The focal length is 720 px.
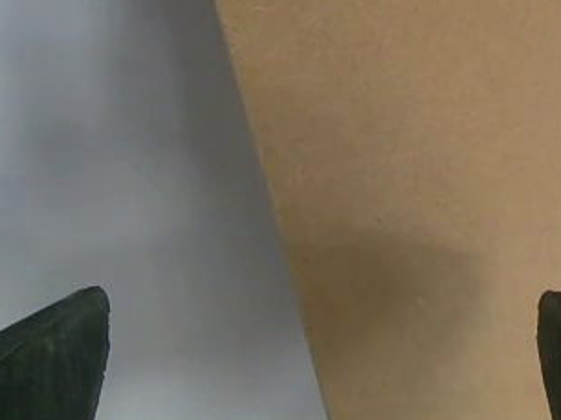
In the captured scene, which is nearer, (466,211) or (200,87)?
(466,211)

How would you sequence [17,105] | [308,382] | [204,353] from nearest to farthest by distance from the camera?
[17,105], [204,353], [308,382]

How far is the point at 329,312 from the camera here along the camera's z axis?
0.157m

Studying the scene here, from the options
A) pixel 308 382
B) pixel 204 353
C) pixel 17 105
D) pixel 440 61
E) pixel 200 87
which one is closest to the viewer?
pixel 440 61

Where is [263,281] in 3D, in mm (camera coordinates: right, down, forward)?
(-6, 26, 262)

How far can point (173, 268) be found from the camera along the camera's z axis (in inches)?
8.96

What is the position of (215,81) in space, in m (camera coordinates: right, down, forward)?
(-0.019, -0.038, 0.217)

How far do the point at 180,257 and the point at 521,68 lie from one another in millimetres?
124

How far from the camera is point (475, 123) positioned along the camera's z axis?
0.486 ft

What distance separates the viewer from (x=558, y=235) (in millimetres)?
151

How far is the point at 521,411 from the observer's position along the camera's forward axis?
0.158 meters

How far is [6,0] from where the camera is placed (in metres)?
0.166

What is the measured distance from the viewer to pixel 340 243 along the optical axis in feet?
0.504

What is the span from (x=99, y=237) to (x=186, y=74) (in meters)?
0.052

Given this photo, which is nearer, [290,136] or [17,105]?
[290,136]

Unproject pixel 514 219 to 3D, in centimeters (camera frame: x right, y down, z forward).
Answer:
(5.1, 0.2, 15.1)

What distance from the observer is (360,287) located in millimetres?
155

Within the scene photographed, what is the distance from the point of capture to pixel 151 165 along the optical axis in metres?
0.209

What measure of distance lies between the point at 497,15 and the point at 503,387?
0.268 ft

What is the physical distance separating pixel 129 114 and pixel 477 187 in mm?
98

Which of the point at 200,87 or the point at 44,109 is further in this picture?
the point at 200,87
